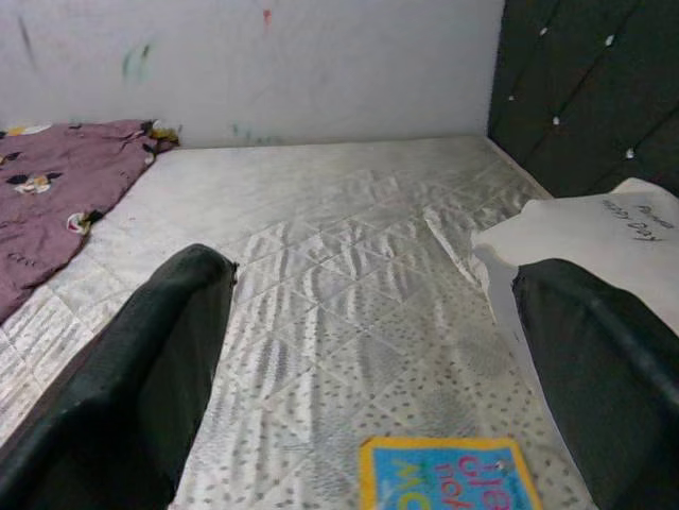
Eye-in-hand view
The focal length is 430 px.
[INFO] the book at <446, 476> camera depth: 48 centimetres
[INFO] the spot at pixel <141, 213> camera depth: 107 centimetres
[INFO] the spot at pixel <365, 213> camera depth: 103 centimetres
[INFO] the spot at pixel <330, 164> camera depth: 130 centimetres
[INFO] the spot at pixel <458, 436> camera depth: 53 centimetres
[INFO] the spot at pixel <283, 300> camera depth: 76 centimetres
